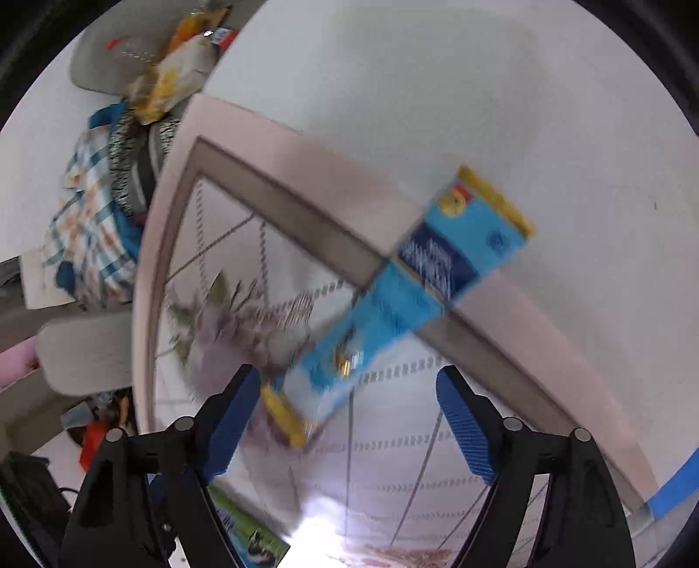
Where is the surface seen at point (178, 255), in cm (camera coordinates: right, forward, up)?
(-13.0, 17.9, 3.2)

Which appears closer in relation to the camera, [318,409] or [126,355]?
[318,409]

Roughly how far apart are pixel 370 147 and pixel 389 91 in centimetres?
3.4

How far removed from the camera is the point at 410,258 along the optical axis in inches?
4.84

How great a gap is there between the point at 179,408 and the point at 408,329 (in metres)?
0.279

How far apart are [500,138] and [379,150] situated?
62 mm

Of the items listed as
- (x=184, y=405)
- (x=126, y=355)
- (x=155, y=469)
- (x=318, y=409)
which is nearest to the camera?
(x=155, y=469)

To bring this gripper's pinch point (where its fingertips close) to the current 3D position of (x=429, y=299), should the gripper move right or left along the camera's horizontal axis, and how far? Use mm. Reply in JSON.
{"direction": "right", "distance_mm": 37}

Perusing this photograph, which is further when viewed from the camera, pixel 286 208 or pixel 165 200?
pixel 165 200

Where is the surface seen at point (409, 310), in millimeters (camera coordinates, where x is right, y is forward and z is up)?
(30, 127, -7)

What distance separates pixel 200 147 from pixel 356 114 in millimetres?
112

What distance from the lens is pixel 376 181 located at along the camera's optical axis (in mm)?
123

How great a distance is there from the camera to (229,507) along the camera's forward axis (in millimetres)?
276

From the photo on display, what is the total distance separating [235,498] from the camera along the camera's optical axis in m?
0.285

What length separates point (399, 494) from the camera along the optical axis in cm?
18.4

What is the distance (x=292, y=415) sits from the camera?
17.5cm

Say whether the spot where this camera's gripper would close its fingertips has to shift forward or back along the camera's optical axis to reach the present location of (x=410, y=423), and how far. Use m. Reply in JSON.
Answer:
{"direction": "forward", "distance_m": 0.028}

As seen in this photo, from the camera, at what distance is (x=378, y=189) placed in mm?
124

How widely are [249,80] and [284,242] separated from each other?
0.379 feet

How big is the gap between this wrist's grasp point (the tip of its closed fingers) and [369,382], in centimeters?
3.5

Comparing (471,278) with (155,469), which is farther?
(471,278)

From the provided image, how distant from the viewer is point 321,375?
157mm

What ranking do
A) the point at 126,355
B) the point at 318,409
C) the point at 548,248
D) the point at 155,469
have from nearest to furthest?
1. the point at 155,469
2. the point at 548,248
3. the point at 318,409
4. the point at 126,355

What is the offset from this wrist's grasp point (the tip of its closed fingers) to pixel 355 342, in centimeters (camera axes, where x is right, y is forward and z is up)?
(0.4, 1.4, 1.2)

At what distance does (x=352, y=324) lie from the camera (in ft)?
0.469

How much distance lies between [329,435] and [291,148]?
0.193 meters

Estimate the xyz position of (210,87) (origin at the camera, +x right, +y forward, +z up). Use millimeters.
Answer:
(-98, 131, 151)
